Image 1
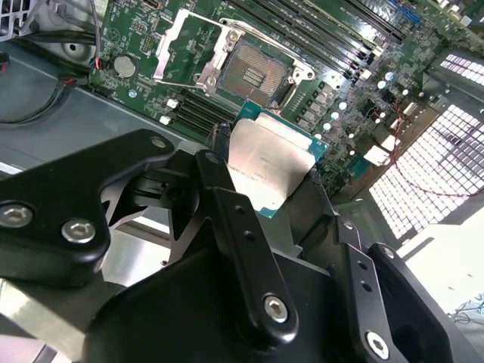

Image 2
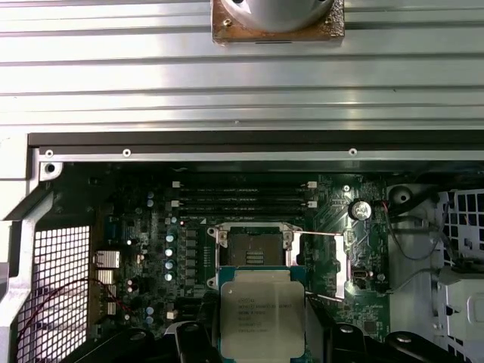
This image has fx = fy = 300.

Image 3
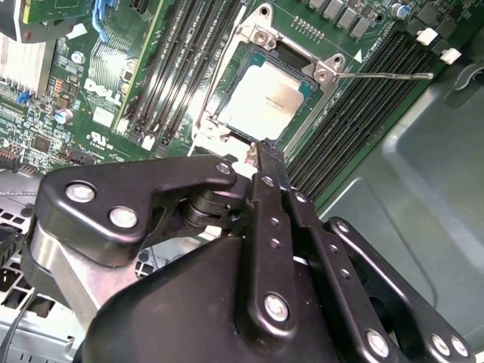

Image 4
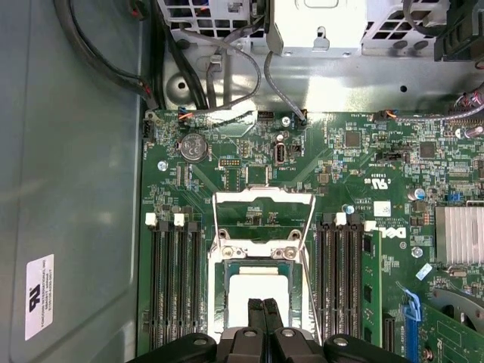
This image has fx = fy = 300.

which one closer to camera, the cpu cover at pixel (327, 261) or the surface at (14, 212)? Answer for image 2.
surface at (14, 212)
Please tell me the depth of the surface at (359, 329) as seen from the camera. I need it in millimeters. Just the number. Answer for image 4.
218
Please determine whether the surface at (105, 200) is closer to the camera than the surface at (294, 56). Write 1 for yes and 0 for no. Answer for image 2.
1
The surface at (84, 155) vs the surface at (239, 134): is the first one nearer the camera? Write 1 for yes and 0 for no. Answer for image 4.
1
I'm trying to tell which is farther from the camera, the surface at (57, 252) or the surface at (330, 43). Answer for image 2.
surface at (330, 43)
